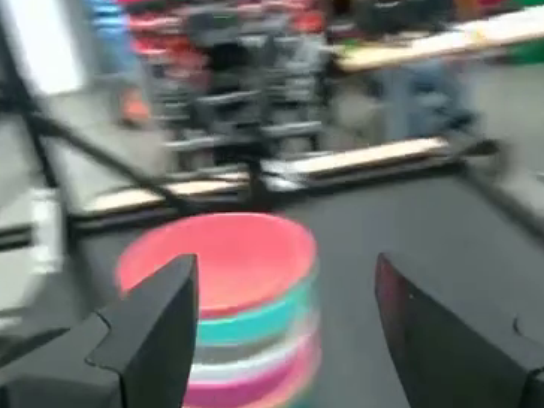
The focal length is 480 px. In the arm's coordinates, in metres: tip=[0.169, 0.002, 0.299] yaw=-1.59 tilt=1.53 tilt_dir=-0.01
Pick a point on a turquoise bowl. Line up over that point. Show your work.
Turquoise bowl: pixel (259, 323)
Where the gripper would land: below the image
Offset right in the image ≈ -0.029 m
Offset up in the image ≈ 0.188 m
Image right, in the arm's axes = (cos(yaw), sin(yaw)) = (cos(-1.59), sin(-1.59)) = (-0.019, -1.000)
Image up, in the arm's axes = (-sin(yaw), cos(yaw)) = (1.000, -0.019)
Move = offset right · image right + offset up · image up = -0.029 · (-0.019, -1.000) + 0.188 · (1.000, -0.019) = (0.189, 0.025) m
Goal = tip + move = (0.169, 0.002) + (0.189, 0.025) = (0.358, 0.027) m
Length of the move = √(0.189² + 0.025²) = 0.191 m
Already lined up (within 0.02 m)? 0.191 ≥ 0.02, so no
